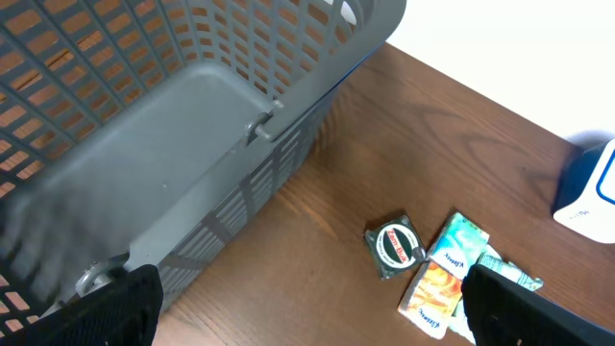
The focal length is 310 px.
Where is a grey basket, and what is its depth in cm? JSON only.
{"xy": [167, 92], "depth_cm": 45.0}
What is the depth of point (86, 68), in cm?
34.0
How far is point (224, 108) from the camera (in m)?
0.453
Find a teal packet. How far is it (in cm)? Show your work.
Location: (455, 251)
Edge pixels: (441, 233), (476, 259)
Span in the image = √((476 - 441)² + (259 - 233)²) = 44 px
Physical span ≈ 5.3 cm
Distance from the camera = focal length · physical span / span in the image = 310 · 5.3 / 44 = 37.3 cm
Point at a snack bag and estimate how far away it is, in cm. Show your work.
Location: (432, 296)
Edge pixels: (417, 325), (449, 274)
Span in the image = √((449 - 417)² + (325 - 274)²) = 60 px
Physical span ≈ 7.3 cm
Distance from the camera = focal length · physical span / span in the image = 310 · 7.3 / 60 = 37.7 cm
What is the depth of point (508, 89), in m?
0.501
